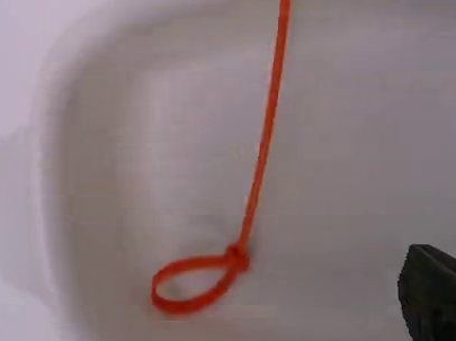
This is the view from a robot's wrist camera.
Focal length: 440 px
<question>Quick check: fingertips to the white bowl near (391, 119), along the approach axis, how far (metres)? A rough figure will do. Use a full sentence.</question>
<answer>Looking down the gripper's axis, the fingertips are behind the white bowl near (391, 119) by 0.07 m.</answer>
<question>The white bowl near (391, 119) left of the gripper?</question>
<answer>No.</answer>
